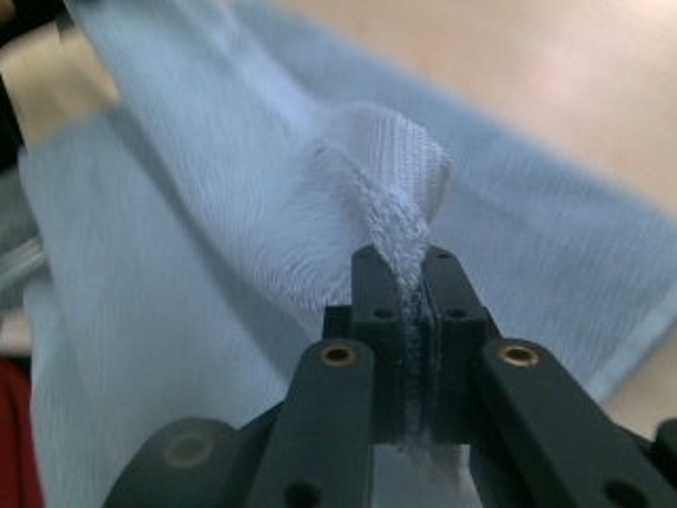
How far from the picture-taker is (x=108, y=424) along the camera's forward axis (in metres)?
0.195

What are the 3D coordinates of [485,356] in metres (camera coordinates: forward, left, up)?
(0.068, -0.022, -0.016)

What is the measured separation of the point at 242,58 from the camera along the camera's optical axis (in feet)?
0.586

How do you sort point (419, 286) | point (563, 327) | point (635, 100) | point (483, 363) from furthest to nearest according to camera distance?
point (635, 100) > point (563, 327) > point (419, 286) > point (483, 363)

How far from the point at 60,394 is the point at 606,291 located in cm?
24.7

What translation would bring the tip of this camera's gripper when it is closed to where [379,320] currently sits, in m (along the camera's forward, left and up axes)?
(-0.036, 0.007, -0.005)

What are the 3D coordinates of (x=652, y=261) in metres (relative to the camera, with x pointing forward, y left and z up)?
(0.184, -0.130, -0.003)

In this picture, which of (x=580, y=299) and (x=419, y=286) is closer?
(x=419, y=286)

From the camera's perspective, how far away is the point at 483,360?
6.8 centimetres

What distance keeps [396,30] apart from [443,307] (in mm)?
358

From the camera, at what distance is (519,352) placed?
0.070 metres

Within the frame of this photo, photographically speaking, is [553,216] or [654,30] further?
[654,30]

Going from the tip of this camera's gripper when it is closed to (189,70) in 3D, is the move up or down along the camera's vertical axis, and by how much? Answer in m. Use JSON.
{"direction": "up", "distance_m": 0.077}

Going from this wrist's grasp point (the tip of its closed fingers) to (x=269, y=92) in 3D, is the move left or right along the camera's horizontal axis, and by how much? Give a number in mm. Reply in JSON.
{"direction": "left", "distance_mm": 39}

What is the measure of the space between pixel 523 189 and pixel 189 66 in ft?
0.510

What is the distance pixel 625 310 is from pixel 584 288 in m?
0.017

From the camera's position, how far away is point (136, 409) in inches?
7.65

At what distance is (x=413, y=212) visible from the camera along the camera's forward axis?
11.2 centimetres

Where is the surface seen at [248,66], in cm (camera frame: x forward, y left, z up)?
(17.7, 3.4, 7.2)

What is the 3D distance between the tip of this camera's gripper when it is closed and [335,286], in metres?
0.015

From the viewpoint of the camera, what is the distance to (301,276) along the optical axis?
4.97 inches

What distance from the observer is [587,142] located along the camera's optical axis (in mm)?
258

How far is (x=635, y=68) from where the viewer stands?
287mm

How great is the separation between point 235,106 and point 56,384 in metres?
0.159

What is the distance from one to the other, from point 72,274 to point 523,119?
0.269 metres

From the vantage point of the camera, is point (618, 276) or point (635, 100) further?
point (635, 100)

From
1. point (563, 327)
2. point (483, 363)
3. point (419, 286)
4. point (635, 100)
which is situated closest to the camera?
point (483, 363)
